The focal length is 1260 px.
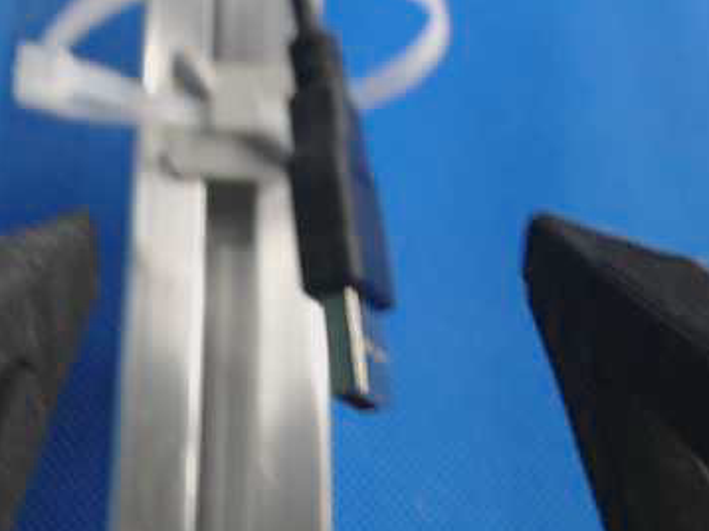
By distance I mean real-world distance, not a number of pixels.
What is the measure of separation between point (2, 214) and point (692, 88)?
14.0 centimetres

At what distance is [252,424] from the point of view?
0.175m

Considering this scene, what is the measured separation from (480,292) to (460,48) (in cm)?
5.3

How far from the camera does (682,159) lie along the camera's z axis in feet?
0.818

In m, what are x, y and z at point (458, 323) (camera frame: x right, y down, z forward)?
(0.018, 0.010, 0.221)

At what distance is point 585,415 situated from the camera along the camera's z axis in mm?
140

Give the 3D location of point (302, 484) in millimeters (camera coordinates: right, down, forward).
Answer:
(-7, 30, 172)

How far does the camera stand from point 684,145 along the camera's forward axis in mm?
251

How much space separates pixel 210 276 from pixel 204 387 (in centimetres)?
1.8

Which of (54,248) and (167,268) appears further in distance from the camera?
(167,268)

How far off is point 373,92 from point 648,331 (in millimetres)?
85

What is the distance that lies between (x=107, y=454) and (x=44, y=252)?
69 mm

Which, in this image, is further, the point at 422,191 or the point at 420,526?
the point at 422,191

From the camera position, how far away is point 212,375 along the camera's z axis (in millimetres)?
179

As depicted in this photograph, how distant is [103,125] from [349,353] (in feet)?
0.325

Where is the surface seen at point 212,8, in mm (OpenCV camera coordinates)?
(-23, -42, 204)

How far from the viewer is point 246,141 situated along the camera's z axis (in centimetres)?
19.1

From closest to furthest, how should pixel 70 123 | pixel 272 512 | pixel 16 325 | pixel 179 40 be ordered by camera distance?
pixel 16 325, pixel 272 512, pixel 179 40, pixel 70 123

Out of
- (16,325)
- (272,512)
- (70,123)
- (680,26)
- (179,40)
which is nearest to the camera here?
(16,325)

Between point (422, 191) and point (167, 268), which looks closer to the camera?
point (167, 268)

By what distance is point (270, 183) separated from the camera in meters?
0.192

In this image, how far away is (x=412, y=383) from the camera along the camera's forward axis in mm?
214

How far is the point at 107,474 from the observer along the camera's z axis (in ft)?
0.637
